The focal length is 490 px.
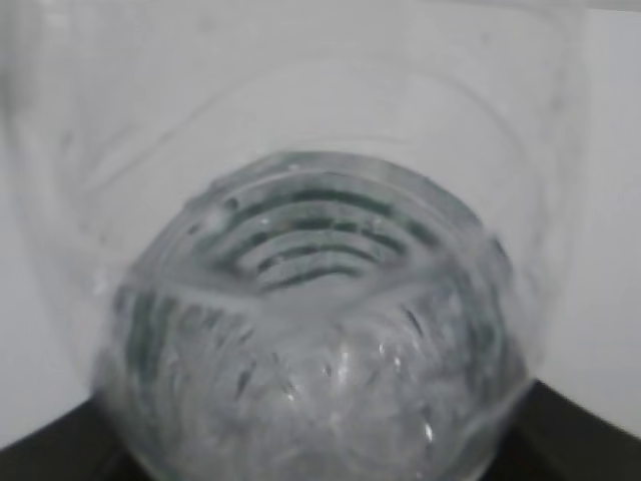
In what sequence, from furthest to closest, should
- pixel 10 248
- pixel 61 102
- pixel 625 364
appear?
pixel 61 102 > pixel 10 248 > pixel 625 364

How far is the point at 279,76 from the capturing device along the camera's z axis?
29.2 centimetres

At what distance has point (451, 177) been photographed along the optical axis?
8.96 inches

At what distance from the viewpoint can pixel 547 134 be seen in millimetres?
242

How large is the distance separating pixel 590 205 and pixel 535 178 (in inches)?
1.05

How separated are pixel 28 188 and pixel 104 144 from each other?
4.1 cm

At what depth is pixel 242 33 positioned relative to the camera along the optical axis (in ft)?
1.065

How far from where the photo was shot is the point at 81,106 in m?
0.271

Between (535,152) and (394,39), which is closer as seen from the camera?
(535,152)

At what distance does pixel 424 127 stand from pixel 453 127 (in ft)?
0.049

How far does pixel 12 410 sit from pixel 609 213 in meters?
0.227

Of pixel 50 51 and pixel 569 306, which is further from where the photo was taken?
pixel 50 51

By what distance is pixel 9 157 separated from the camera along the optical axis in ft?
0.799

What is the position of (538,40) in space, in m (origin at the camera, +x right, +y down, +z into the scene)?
(0.134, -0.114, 0.310)

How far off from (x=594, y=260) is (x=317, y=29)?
233mm

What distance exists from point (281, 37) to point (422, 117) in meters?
0.120

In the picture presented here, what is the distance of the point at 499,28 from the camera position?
32.3cm

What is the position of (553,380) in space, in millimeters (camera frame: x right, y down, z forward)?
(71, 49, 153)

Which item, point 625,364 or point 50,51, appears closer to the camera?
point 625,364

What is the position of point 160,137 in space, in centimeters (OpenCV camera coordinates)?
(-8.4, -4.4, 25.5)

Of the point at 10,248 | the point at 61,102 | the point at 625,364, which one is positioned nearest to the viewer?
the point at 625,364

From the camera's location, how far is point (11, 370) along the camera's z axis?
0.163 meters

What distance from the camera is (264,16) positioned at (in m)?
0.341
